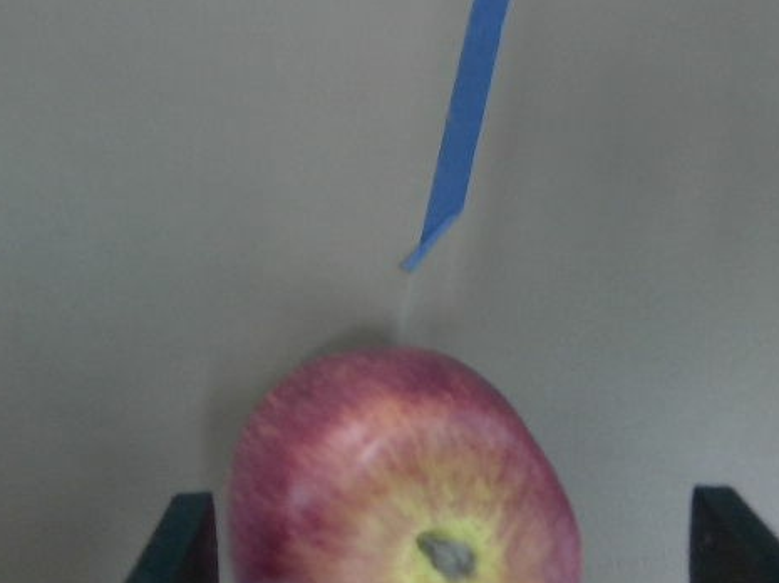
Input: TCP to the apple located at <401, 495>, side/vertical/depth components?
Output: Left: 1.0 cm; up: 1.0 cm; back: 1.5 cm.
